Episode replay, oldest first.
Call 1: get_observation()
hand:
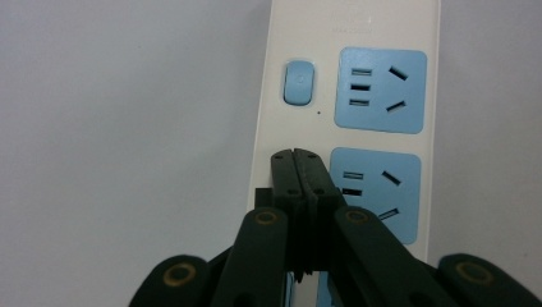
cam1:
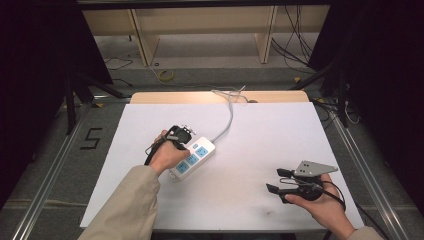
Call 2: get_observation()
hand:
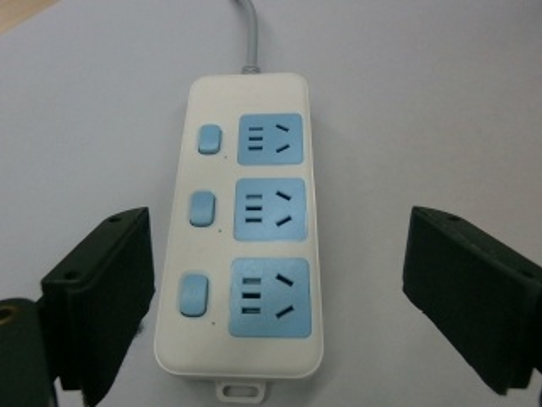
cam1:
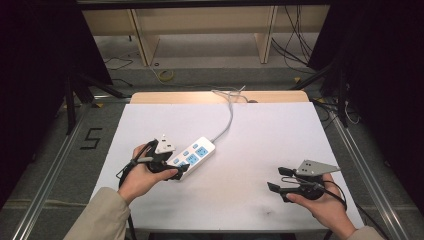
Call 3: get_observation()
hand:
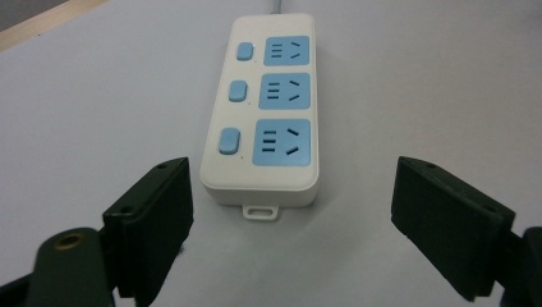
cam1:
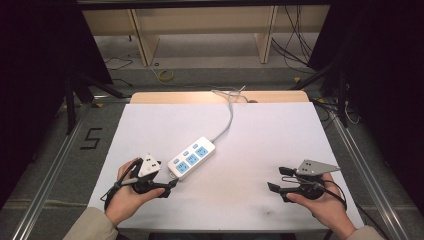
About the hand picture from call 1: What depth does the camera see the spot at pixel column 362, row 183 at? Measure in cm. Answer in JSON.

{"answer_cm": 11}

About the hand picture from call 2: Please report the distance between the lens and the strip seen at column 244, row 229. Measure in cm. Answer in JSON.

{"answer_cm": 18}

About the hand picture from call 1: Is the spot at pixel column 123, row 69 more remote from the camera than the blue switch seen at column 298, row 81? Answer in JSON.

{"answer": true}

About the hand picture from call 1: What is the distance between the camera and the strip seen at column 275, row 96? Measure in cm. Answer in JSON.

{"answer_cm": 12}

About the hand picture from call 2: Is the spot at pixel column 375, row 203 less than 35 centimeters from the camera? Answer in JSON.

{"answer": true}

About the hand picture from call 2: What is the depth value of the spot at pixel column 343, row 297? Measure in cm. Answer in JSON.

{"answer_cm": 19}

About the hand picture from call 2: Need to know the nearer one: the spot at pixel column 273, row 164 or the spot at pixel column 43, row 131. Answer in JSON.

{"answer": "spot at pixel column 273, row 164"}

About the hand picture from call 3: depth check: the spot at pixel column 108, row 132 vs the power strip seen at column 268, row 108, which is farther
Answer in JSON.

{"answer": "spot at pixel column 108, row 132"}

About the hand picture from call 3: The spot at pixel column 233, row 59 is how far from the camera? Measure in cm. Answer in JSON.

{"answer_cm": 22}

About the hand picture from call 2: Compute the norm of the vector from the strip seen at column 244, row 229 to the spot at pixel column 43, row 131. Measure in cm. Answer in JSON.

{"answer_cm": 17}

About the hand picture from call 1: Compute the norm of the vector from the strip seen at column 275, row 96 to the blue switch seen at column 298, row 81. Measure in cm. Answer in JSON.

{"answer_cm": 1}

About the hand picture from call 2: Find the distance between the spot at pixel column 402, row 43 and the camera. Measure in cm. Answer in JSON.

{"answer_cm": 28}

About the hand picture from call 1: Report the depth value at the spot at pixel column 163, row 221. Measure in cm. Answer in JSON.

{"answer_cm": 15}

